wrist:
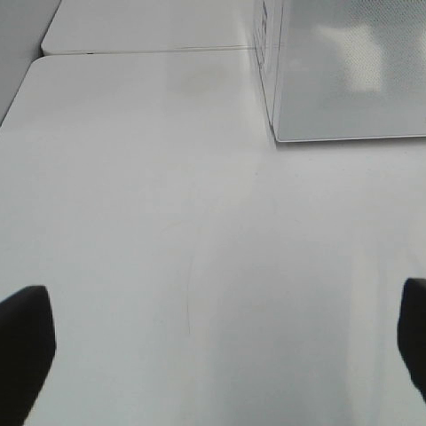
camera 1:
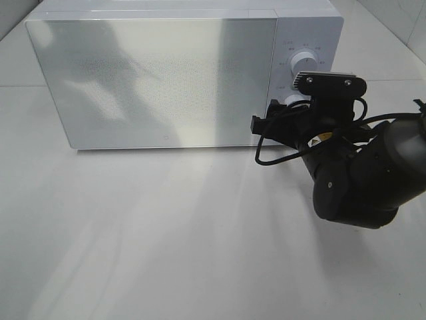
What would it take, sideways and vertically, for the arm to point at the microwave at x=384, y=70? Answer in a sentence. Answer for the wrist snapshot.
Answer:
You'd go 17.3 cm to the right and 2.9 cm up.
